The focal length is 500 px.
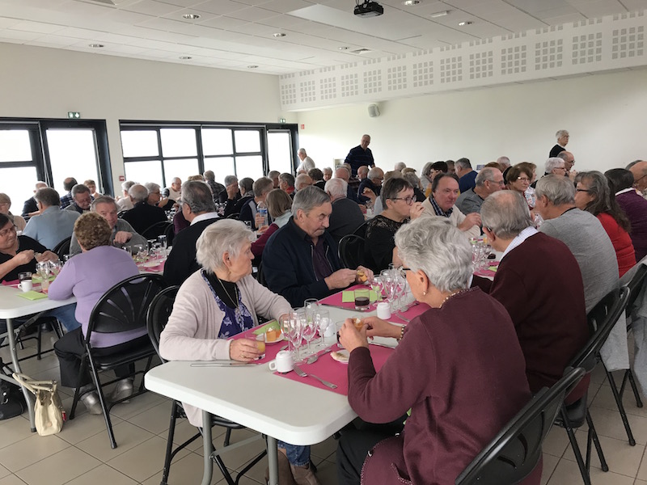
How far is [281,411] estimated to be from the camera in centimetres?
154

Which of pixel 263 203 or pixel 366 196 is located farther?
pixel 366 196

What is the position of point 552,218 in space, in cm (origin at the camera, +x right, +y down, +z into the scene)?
(142, -15, 310)

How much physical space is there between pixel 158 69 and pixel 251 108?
249cm

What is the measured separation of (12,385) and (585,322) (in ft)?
11.7

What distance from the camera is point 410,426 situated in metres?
1.51

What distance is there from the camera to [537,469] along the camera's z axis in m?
1.66

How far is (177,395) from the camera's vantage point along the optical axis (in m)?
1.75

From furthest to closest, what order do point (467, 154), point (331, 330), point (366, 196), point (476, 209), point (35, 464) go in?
point (467, 154)
point (366, 196)
point (476, 209)
point (35, 464)
point (331, 330)

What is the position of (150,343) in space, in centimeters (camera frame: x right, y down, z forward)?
(-107, 63, 310)

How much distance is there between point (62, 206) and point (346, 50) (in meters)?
5.84

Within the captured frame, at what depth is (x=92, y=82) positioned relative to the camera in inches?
361

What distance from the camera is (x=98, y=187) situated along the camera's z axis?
31.9ft

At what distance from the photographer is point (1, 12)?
6344mm

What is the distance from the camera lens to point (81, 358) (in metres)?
3.11

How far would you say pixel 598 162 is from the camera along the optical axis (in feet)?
30.2

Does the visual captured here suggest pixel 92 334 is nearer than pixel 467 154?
Yes

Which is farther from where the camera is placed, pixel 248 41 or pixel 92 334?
pixel 248 41

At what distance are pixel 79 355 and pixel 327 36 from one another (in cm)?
697

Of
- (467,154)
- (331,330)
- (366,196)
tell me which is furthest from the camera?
(467,154)

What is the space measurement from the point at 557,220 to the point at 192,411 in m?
2.17

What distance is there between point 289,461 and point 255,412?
3.12 feet

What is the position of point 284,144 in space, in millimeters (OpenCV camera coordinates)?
(-1058, -2651, 13547)
